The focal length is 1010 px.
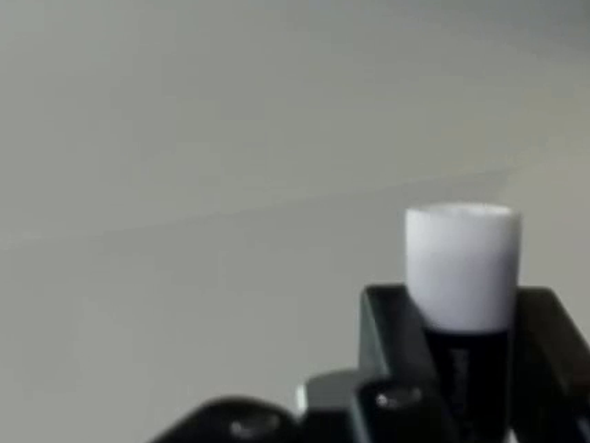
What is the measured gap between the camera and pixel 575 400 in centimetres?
13.5

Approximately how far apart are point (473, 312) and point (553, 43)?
2.295 feet

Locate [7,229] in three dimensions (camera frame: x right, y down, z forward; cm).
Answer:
(-12.8, 0.4, 44.8)

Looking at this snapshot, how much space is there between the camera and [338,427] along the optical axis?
12.8 centimetres

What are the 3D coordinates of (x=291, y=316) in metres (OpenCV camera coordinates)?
(-0.001, 0.033, 0.352)

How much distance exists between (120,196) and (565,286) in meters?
0.21

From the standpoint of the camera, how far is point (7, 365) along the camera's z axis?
315mm

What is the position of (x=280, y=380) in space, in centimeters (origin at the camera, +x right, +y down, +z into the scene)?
(-0.5, 5.0, 31.4)

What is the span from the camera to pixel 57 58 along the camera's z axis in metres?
0.72

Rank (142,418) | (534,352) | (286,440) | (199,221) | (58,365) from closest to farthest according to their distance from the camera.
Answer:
(286,440) → (534,352) → (142,418) → (58,365) → (199,221)

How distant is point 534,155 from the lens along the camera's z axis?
0.56 meters

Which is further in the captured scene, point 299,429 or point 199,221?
point 199,221

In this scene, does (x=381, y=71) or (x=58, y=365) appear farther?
(x=381, y=71)

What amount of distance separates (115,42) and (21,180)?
28.3cm

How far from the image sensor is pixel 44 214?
46.6cm

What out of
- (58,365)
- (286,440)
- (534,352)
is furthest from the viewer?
(58,365)

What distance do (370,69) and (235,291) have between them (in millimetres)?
380

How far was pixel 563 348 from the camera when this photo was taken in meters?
0.15

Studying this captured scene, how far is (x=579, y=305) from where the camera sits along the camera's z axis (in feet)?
1.24

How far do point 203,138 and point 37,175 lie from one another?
103 mm

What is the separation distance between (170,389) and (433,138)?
1.050 feet

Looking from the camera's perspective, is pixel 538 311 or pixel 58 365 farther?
pixel 58 365

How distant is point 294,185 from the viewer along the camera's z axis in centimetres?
50.9
